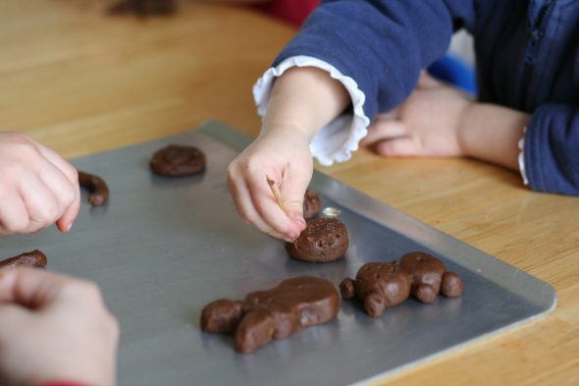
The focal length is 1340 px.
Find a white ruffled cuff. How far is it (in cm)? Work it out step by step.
Position in the image: (338, 128)
Edges: (272, 67), (357, 143)
Size in the image = sqrt((357 - 272)^2 + (143 - 67)^2) = 114 px
Actual size: about 8.2 cm
Distance = focal length * actual size / size in the image = 1340 * 8.2 / 114 = 96.4 cm
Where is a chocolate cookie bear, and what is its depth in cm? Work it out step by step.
Position in the image: (273, 311)
Edges: (201, 329), (339, 296)
Size in the image = sqrt((339 - 201)^2 + (329 - 296)^2) = 142 px
Actual size: about 7.8 cm
Distance = focal length * actual size / size in the image = 1340 * 7.8 / 142 = 73.6 cm
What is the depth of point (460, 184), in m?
0.934
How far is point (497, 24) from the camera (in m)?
1.041
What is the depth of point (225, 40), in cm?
126.9
